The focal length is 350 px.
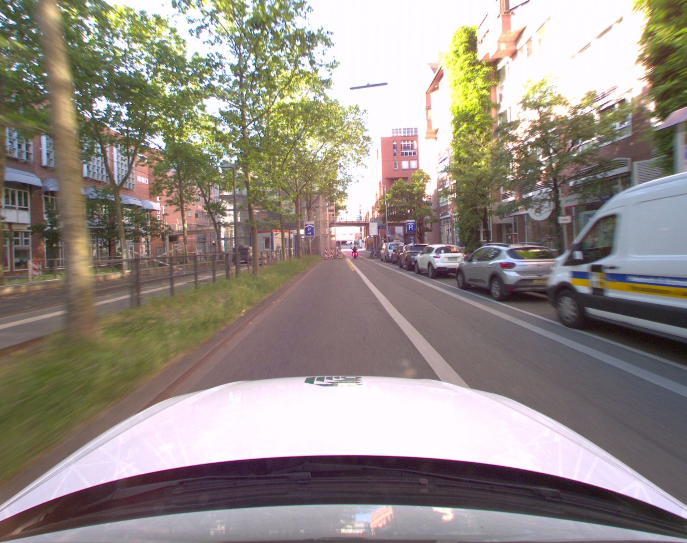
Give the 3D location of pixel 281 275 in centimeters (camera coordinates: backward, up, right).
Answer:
(-1505, -16, -275)

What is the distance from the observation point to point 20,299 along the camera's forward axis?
37.7 feet

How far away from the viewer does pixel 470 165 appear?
79.2ft

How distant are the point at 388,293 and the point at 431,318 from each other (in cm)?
413

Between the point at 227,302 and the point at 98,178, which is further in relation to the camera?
the point at 98,178

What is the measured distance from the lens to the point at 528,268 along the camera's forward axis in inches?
362

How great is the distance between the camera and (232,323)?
6614mm

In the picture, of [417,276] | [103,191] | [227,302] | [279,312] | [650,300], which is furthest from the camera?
[103,191]

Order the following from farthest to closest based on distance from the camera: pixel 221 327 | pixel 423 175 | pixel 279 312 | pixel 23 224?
pixel 423 175 → pixel 23 224 → pixel 279 312 → pixel 221 327

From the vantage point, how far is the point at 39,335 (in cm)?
491

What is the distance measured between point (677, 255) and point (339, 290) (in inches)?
357

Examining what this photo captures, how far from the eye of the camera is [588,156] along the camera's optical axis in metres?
15.3

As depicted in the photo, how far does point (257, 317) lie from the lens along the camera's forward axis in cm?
770

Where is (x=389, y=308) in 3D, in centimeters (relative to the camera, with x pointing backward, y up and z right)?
(-866, -89, 110)

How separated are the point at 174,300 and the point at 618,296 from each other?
337 inches

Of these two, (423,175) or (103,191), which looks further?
(423,175)

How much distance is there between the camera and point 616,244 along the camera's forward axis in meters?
5.38

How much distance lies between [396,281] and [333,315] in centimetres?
795

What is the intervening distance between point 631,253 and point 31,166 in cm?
4408

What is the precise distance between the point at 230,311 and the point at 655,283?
23.0ft

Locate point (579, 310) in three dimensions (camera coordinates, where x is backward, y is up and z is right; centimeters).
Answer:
(-635, -65, 413)

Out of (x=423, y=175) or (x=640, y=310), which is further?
(x=423, y=175)

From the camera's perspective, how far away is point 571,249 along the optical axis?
6.30 m
